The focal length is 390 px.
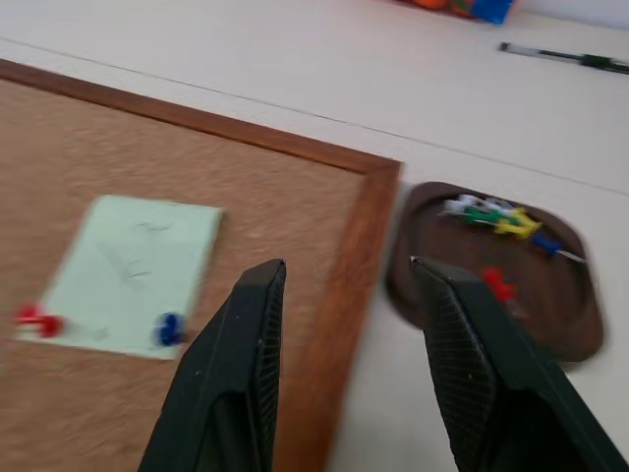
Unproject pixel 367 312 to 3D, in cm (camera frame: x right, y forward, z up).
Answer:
(2.2, 14.3, -2.8)

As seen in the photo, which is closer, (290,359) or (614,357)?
(290,359)

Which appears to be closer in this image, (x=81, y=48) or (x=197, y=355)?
(x=197, y=355)

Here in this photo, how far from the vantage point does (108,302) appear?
0.452 ft

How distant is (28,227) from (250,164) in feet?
0.34

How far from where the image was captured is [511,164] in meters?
0.25

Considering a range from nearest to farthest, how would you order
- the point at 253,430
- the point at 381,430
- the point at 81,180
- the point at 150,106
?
the point at 253,430, the point at 381,430, the point at 81,180, the point at 150,106

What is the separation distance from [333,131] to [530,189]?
0.13 meters

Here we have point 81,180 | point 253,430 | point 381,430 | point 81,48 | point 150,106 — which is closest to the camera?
point 253,430

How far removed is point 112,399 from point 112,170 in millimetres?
115

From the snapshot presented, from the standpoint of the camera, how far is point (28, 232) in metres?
0.16

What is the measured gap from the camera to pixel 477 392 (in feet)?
0.21

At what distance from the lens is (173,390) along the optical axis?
0.06m

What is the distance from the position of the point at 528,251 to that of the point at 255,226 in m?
0.13

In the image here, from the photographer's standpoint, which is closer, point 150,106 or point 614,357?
point 614,357

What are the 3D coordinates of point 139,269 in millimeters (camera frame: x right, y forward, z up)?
(-65, 149, -13)

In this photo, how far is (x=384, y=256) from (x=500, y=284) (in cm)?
5.0

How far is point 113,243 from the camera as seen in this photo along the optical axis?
156 millimetres

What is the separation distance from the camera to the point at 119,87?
0.26m

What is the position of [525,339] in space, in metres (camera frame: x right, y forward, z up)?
(0.037, 0.065, -0.018)

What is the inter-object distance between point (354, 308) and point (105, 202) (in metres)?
0.12

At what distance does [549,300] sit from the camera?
159 mm

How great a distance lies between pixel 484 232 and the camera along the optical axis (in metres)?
0.19
